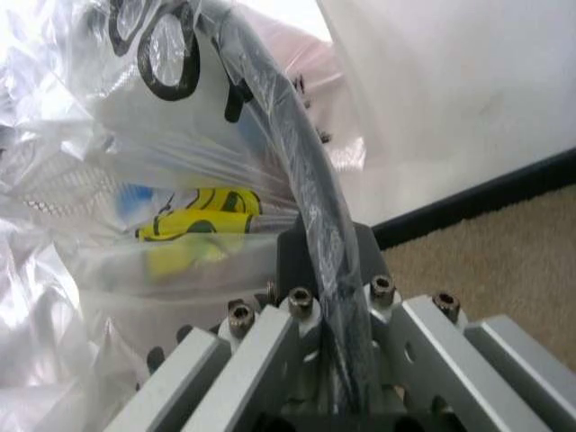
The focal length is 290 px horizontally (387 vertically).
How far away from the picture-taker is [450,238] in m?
0.510

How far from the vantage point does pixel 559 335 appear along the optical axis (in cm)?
37.0

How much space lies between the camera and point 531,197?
18.47 inches

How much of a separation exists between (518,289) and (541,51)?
0.796 ft

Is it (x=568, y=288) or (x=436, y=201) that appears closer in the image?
(x=568, y=288)

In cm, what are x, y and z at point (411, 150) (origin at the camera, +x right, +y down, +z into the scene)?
(19.9, -8.1, 45.8)

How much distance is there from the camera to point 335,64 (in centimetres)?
34.8

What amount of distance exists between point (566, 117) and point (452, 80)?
17.2 centimetres

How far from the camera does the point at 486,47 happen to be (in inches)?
14.68

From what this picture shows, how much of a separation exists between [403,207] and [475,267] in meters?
0.132

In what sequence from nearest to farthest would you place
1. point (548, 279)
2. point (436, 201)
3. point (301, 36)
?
point (301, 36) < point (548, 279) < point (436, 201)

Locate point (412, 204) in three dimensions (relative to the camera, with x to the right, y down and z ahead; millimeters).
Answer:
(224, -19, 511)

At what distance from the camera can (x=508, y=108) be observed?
0.409 m

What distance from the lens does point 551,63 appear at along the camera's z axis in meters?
0.375

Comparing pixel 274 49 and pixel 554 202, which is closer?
pixel 274 49

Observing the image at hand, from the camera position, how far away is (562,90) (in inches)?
15.37

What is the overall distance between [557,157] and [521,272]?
0.144 metres
